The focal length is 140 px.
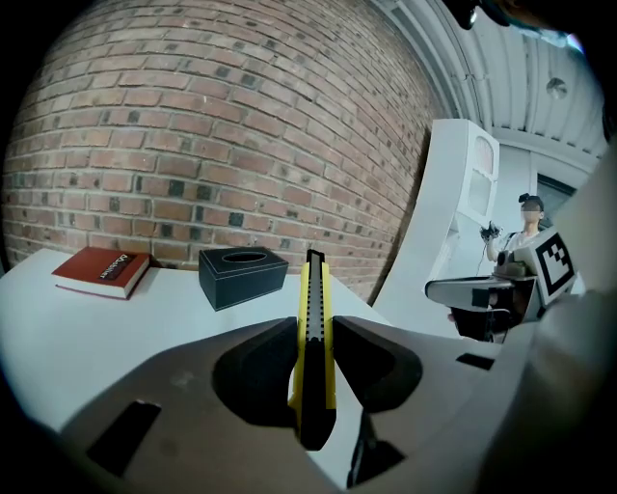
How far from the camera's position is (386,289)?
882 mm

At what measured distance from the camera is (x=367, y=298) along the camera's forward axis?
99.1cm

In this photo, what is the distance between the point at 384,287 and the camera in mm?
896

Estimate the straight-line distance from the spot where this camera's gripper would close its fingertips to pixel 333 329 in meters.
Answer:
0.016

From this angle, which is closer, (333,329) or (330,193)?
(333,329)

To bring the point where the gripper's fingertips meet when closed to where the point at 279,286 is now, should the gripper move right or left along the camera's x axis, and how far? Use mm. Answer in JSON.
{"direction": "left", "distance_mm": 98}

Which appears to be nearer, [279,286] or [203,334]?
[203,334]

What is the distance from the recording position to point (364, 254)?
76.9 centimetres

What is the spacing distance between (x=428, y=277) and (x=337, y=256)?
21.58 inches

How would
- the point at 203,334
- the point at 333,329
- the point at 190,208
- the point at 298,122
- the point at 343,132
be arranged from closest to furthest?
1. the point at 333,329
2. the point at 203,334
3. the point at 190,208
4. the point at 298,122
5. the point at 343,132

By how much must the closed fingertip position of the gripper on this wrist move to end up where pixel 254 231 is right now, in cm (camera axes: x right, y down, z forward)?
(-18.3, -10.2, 32.2)

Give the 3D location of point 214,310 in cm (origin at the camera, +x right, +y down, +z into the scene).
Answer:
(-20.6, 13.6, 26.5)

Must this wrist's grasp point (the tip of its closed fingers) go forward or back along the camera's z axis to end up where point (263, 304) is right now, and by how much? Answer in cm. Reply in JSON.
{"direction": "forward", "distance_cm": 23.0}

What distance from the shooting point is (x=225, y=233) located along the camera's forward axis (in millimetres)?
390

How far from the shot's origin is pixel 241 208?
0.390 metres

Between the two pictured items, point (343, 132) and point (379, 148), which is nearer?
point (343, 132)

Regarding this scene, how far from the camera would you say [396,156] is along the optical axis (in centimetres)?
63.3

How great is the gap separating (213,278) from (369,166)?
0.690 meters

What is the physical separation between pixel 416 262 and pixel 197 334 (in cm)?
98.8

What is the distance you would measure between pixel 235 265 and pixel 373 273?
841mm

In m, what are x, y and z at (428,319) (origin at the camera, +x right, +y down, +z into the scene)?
(0.662, 0.411, 0.632)

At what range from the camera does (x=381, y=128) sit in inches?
20.49

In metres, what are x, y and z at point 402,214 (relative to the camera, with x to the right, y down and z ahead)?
(0.596, -0.208, 0.840)

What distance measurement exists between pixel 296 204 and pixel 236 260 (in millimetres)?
265

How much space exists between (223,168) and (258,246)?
0.833 ft

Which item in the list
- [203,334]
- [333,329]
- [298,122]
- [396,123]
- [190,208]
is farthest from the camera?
[396,123]

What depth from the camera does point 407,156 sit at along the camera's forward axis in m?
0.680
